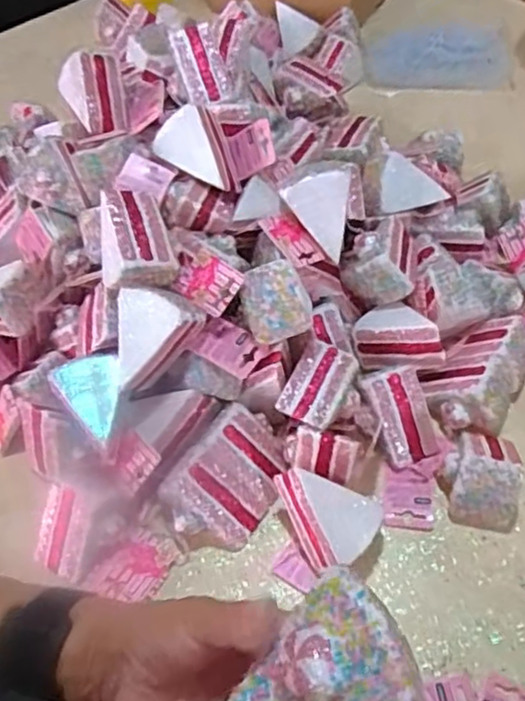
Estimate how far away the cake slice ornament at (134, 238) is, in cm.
57.6
